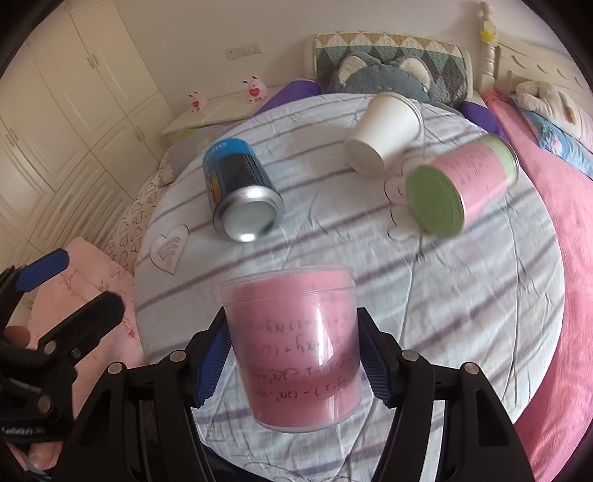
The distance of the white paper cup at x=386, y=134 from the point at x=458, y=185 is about 10.3 centimetres.
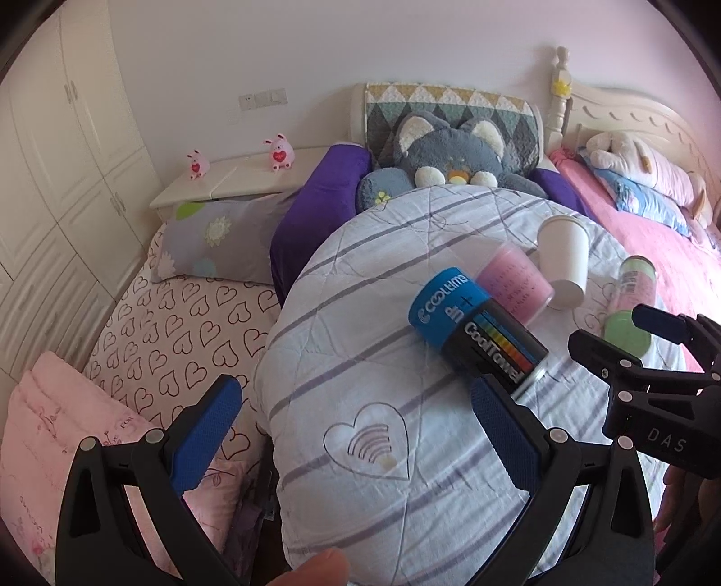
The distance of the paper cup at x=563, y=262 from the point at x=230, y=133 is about 151.9 centimetres.
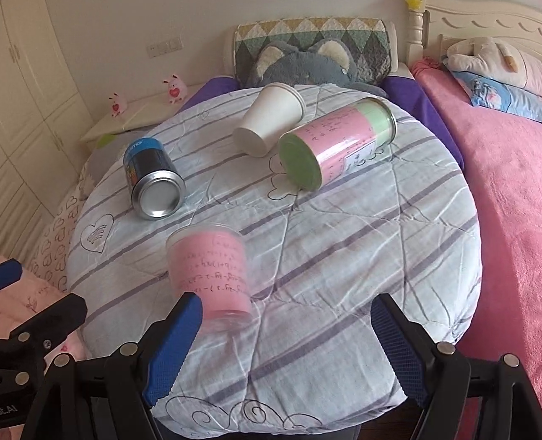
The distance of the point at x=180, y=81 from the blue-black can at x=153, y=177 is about 120.1 centimetres.
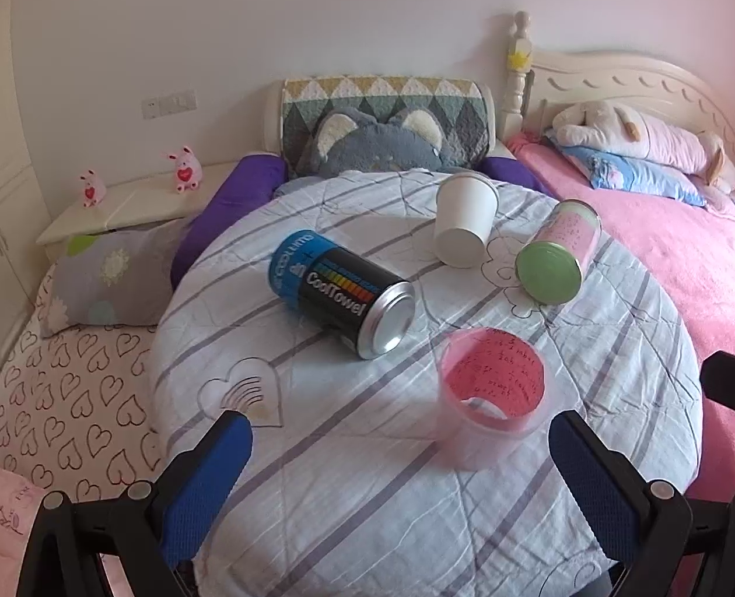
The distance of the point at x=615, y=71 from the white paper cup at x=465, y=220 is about 137.5 centimetres.
